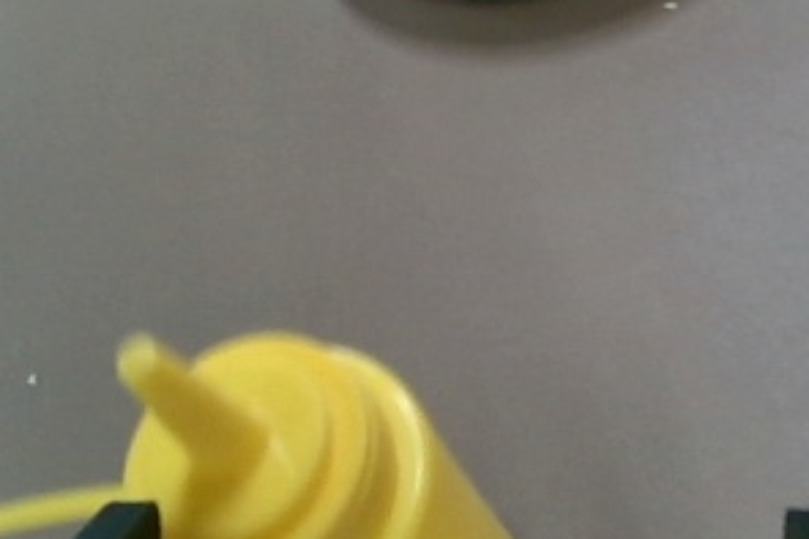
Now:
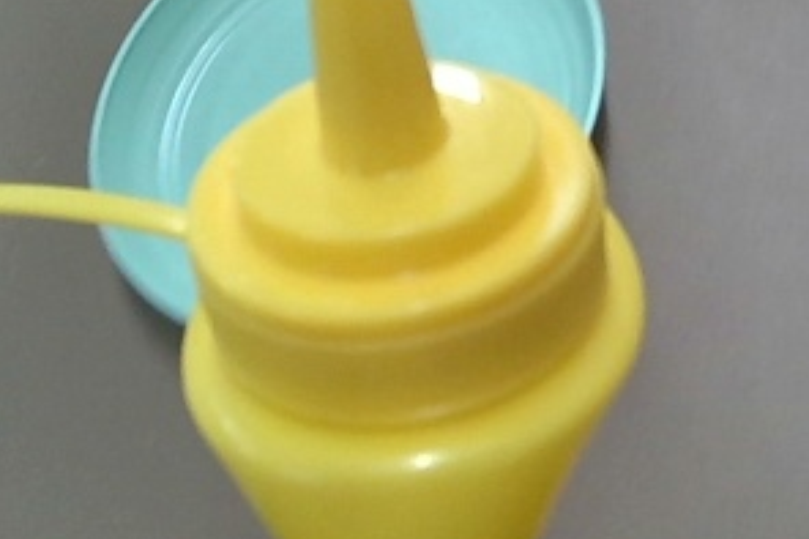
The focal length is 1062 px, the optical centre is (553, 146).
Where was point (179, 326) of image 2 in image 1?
[397, 17]
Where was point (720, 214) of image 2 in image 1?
out of view
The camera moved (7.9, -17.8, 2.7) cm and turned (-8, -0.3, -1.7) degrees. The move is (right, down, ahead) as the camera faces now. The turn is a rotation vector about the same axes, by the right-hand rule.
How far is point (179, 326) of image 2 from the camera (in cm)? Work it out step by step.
Match in image 1: (397, 17)
Lens distortion: small
With the camera's turn undone = (397, 17) rotated by (8, 0.3, 1.7) degrees = (405, -142)
Parallax in y = -142 - 326 = -468 px
Pixels from centre = -142 - 146 = -288 px
Depth = (focal length * move down - pixels from centre * move ahead) / parallax = (1062 * (-17.8) - (-288) * 2.7) / (-468) = (-18903.6 - (-777.6)) / (-468) = -18126 / (-468) = 38.7 cm
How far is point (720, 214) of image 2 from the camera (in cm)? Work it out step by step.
Match in image 1: out of view, so can't triangulate
Depth ≈ 36.3 cm
